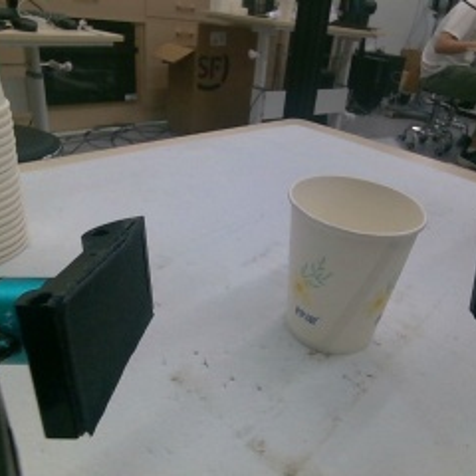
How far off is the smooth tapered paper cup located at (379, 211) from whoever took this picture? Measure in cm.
The camera is 24.0 cm from the smooth tapered paper cup located at (379, 211).
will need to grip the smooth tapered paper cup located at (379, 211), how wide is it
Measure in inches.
About 2.2 in across.
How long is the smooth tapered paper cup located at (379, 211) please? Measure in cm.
Estimated 9.6 cm.
